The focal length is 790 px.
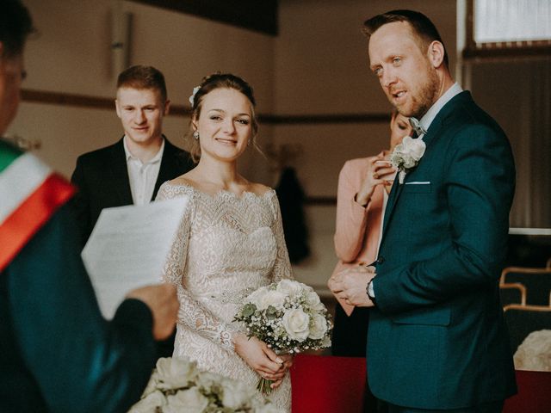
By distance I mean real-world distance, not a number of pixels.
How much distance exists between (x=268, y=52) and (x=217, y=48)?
72.0 inches

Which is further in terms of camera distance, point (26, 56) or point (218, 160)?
point (26, 56)

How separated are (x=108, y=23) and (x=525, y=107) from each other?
5.70m

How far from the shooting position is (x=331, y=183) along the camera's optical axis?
11.4 m

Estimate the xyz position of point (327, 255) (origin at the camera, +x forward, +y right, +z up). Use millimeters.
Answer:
(11359, 752, -715)

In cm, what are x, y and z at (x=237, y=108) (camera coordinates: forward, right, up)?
(306, -15, 38)

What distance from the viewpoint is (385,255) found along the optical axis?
7.84ft

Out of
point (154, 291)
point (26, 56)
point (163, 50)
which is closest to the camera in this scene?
point (154, 291)

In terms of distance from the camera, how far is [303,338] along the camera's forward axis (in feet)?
8.50

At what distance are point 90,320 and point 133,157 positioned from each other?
10.7 feet

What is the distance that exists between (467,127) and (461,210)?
241 millimetres

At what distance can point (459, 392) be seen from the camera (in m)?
2.21

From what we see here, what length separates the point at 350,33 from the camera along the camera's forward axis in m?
11.4

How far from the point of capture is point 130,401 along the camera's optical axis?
3.65 feet

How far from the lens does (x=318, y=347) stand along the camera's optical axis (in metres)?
2.67

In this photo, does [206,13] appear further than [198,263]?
Yes

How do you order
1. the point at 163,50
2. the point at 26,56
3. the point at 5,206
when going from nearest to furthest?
the point at 5,206
the point at 26,56
the point at 163,50

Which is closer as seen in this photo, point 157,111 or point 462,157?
point 462,157

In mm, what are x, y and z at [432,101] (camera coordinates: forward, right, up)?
(2400, 480, 319)

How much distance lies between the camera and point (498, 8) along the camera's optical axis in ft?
34.7

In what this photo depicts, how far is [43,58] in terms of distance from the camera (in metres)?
7.00

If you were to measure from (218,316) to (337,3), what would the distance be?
9.35 m

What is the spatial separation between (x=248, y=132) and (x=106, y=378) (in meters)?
2.08
